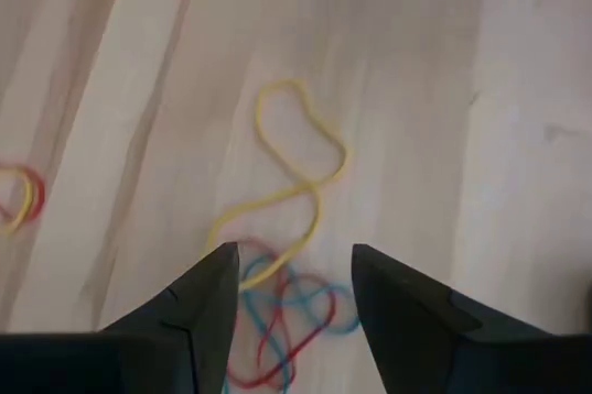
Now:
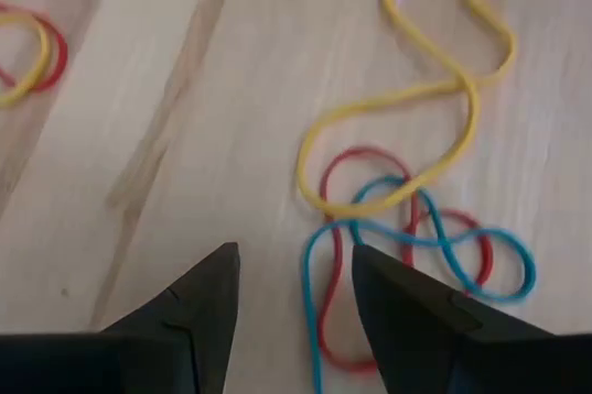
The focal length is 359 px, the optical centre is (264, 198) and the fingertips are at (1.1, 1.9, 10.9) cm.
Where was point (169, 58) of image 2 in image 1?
[114, 185]
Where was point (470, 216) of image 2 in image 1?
[322, 277]
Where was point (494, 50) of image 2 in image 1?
[336, 155]
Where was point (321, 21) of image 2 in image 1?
[215, 144]
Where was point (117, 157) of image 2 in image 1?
[86, 260]
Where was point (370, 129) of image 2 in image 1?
[253, 222]
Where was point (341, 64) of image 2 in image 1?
[231, 176]
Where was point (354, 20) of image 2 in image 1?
[240, 139]
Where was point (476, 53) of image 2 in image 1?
[322, 161]
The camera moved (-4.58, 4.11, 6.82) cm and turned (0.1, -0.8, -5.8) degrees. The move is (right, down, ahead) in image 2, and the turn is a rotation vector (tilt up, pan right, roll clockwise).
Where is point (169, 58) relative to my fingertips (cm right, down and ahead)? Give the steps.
In image 1: (114, 185)
Lens distortion: small
Without the rotation = (114, 185) rotated by (-0.1, 0.8, 5.8) degrees = (122, 171)
Parallax in y = 171 − 58 = 113 px
Pixels from centre = 171 − 198 = -27 px
Depth = (focal length × move down − pixels from centre × move ahead) / parallax = (359 × 4.11 − (-27) × 6.82) / 113 = (1475.49 − (-184.14)) / 113 = 1659.63 / 113 = 14.7 cm
Right of the camera = (x − centre x) × depth / focal length = (169 − 264) × 14.7 / 359 = -3.9 cm
Down from the camera = (y − centre y) × depth / focal length = (58 − 198) × 14.7 / 359 = -5.7 cm
From the fingertips = (right, down, depth) − fingertips = (-3.9, -5.7, 14.7) − (1.1, 1.9, 10.9) = (-5.0, -7.6, 3.8) cm
Between the fingers? no
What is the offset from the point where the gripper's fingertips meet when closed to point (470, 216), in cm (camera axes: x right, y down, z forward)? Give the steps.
In image 1: (322, 277)
Lens distortion: small
Without the rotation = (322, 277) rotated by (-0.1, 0.8, 5.8) degrees = (319, 284)
Parallax in x = 319 − 470 = -151 px
Pixels from centre = 319 − 264 = 55 px
Depth = (focal length × move right − pixels from centre × move ahead) / parallax = (359 × (-4.58) − 55 × 6.82) / (-151) = (-1644.22 − 375.1) / (-151) = -2019.32 / (-151) = 13.4 cm
Right of the camera = (x − centre x) × depth / focal length = (470 − 264) × 13.4 / 359 = 7.7 cm
Down from the camera = (y − centre y) × depth / focal length = (216 − 198) × 13.4 / 359 = 0.7 cm
From the fingertips = (right, down, depth) − fingertips = (7.7, 0.7, 13.4) − (1.1, 1.9, 10.9) = (6.6, -1.2, 2.5) cm
Between the fingers? no
